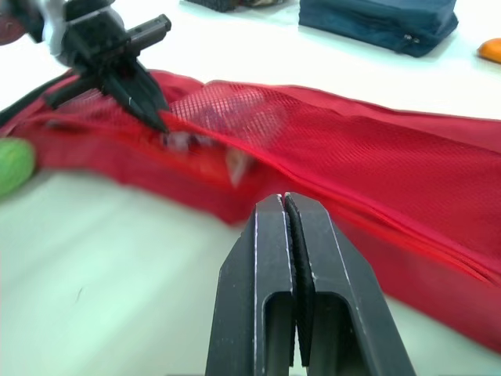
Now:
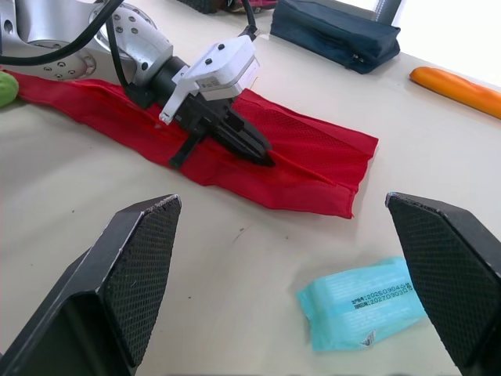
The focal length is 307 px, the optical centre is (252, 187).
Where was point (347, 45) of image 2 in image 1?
[397, 25]
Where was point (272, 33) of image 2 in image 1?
[300, 23]
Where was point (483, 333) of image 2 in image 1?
on the gripper
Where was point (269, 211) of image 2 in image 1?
hidden
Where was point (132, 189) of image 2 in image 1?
[149, 244]
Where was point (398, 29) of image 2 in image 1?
out of view
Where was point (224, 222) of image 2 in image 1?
hidden
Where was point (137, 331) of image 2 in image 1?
on the gripper
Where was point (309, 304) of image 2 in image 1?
out of view
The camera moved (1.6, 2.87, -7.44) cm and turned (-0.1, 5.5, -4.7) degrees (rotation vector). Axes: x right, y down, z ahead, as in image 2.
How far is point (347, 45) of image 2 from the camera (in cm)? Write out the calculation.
Same point in image 1: (397, 25)
Lens distortion: small
Without the rotation = (397, 25) rotated by (0.1, -5.5, 4.7) degrees = (375, 42)
Parallax in x = 375 - 347 = 28 px
Pixels from centre = 375 - 252 = 123 px
Depth = (focal length * move right - pixels from centre * move ahead) / parallax = (307 * 1.6 - 123 * (-7.44)) / 28 = (491.2 - (-915.12)) / 28 = 1406.32 / 28 = 50.2 cm
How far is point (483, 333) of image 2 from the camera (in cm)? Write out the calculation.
Same point in image 1: it moves with the camera, so can't triangulate
Estimated depth ≈ 6.2 cm
